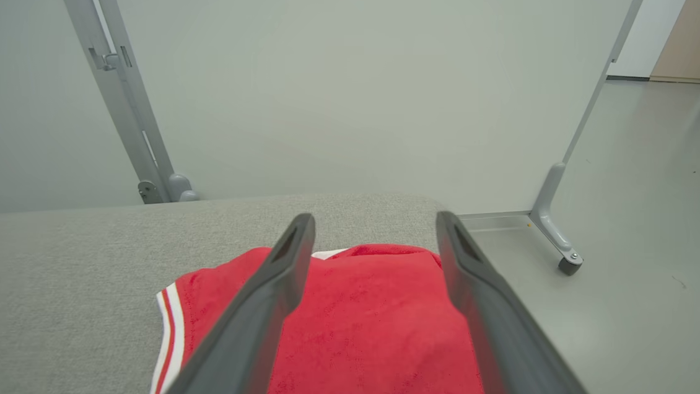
lens-to-wheeled metal leg at [553, 232] distance (cm) = 85.2
lens-to-surface at [354, 128] distance (cm) = 63.4
lens-to-surface at [472, 10] distance (cm) = 51.9
lens-to-surface at [43, 163] distance (cm) = 58.6
lens-to-surface at [577, 215] distance (cm) = 103.6
